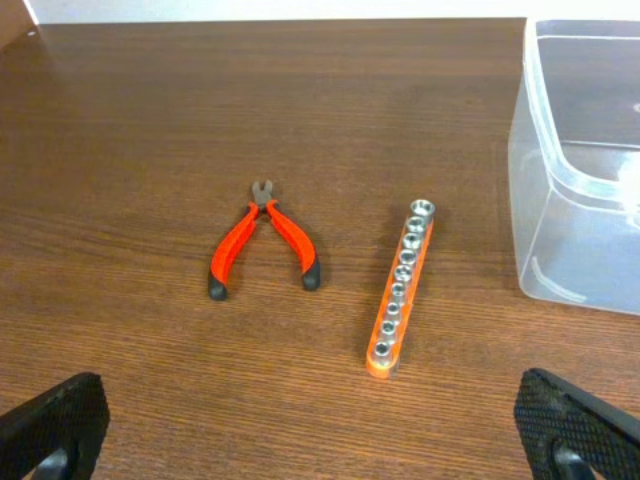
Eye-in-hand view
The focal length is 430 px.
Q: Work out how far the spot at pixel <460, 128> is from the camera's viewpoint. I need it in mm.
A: ~382 mm
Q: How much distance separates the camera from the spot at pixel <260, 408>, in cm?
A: ~22.6 cm
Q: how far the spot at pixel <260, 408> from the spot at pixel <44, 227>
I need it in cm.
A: ~23.6 cm
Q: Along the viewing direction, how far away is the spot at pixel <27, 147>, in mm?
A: ~414 mm
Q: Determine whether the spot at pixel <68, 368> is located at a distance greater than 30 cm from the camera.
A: Nope
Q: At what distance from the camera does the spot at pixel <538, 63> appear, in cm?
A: ~24.4 cm
